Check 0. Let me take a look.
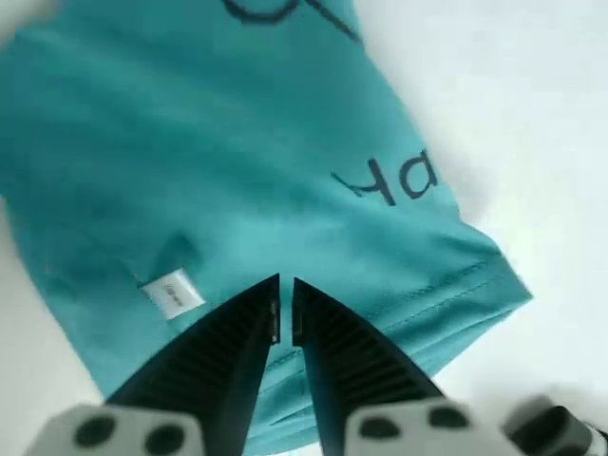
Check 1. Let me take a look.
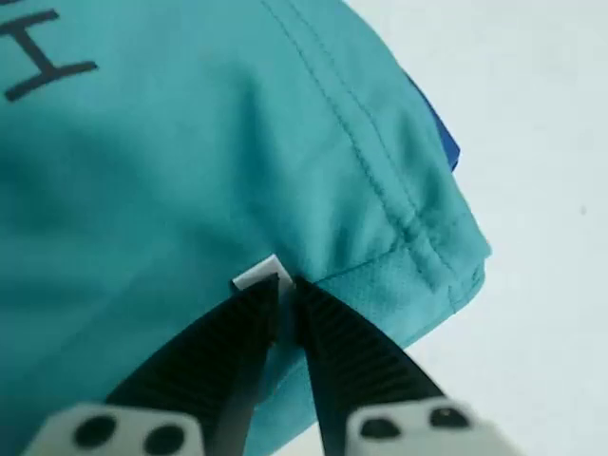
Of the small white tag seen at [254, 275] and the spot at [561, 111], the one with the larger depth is the spot at [561, 111].
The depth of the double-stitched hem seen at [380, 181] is 15.3 cm.
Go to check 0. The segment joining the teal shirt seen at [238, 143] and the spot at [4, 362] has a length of 12.9 cm.
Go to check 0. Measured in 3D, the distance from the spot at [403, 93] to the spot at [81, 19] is 11.1 cm.
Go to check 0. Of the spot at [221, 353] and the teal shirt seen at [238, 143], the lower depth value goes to the spot at [221, 353].
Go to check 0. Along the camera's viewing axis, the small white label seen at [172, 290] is 16.6 cm out.
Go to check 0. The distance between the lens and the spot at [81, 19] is 13.4 cm.
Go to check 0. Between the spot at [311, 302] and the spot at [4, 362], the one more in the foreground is the spot at [311, 302].
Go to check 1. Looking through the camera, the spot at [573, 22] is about 20.8 cm away.
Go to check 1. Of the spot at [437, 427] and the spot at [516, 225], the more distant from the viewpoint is the spot at [516, 225].
